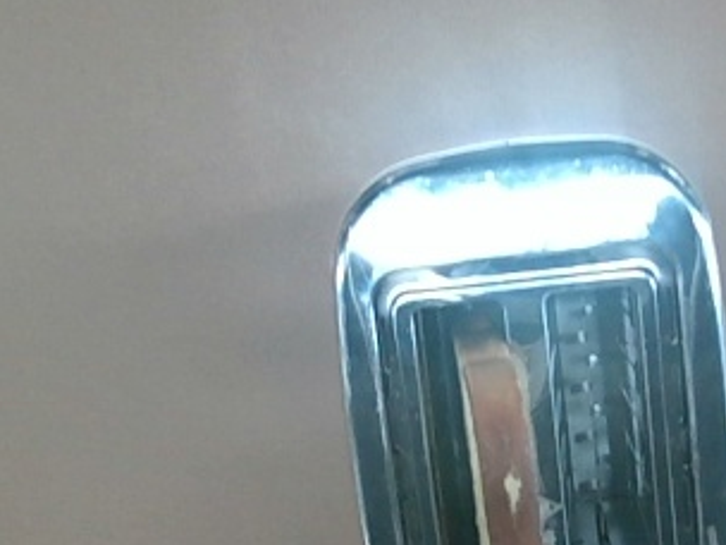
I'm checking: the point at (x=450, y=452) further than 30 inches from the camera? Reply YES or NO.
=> NO
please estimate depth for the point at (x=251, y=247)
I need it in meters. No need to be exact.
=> 0.56 meters or so.
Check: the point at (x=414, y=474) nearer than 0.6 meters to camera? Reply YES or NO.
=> YES
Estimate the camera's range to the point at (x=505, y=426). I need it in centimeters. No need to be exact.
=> Approximately 32 centimeters.
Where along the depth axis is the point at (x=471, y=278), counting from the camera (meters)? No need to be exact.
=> Estimated at 0.36 meters.
